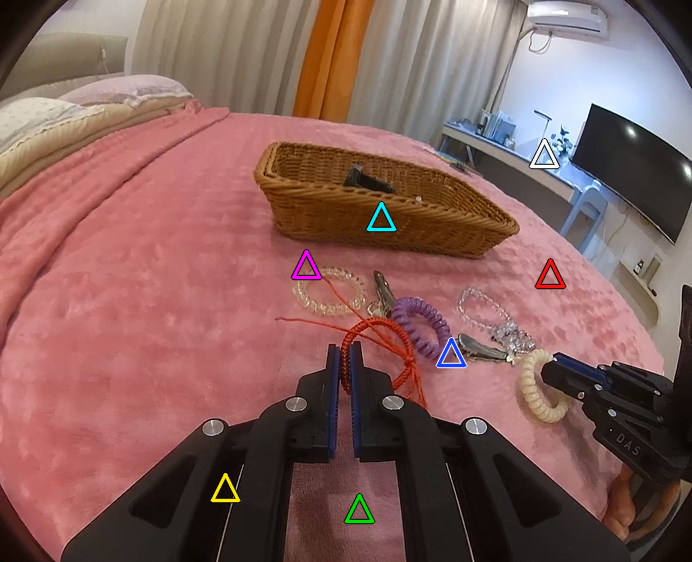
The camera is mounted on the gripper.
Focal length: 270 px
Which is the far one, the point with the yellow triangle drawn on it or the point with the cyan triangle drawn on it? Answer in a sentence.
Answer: Between the point with the yellow triangle drawn on it and the point with the cyan triangle drawn on it, the one lying at greater depth is the point with the cyan triangle drawn on it.
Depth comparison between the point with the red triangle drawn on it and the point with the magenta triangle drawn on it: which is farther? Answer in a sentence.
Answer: Of the point with the red triangle drawn on it and the point with the magenta triangle drawn on it, the camera is farther from the point with the red triangle drawn on it.
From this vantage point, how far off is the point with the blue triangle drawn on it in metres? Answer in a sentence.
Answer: The camera sees the point with the blue triangle drawn on it at a depth of 0.164 m.
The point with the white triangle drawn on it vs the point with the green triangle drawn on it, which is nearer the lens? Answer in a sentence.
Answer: Checking the point with the white triangle drawn on it against the point with the green triangle drawn on it, the one with less depth is the point with the green triangle drawn on it.
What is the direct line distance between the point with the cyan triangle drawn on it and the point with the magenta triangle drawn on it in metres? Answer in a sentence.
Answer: The straight-line distance between the point with the cyan triangle drawn on it and the point with the magenta triangle drawn on it is 0.077 m.
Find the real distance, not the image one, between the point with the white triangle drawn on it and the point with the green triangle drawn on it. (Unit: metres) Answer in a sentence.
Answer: The distance of the point with the white triangle drawn on it from the point with the green triangle drawn on it is about 2.336 m.
